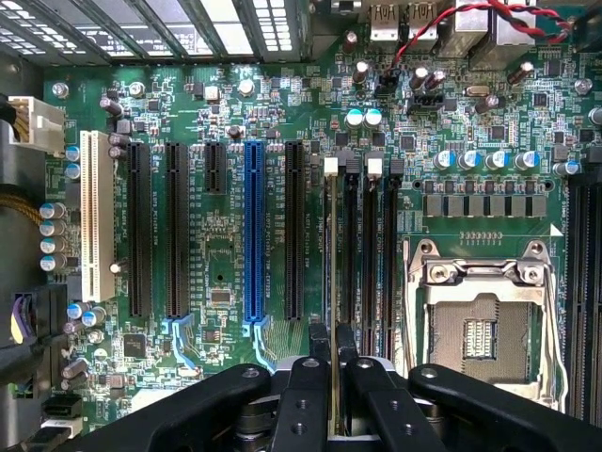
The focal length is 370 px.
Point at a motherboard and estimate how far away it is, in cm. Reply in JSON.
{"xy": [249, 204], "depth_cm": 18.6}
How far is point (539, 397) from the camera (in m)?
0.187
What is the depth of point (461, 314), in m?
0.188
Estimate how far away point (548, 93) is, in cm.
18.6
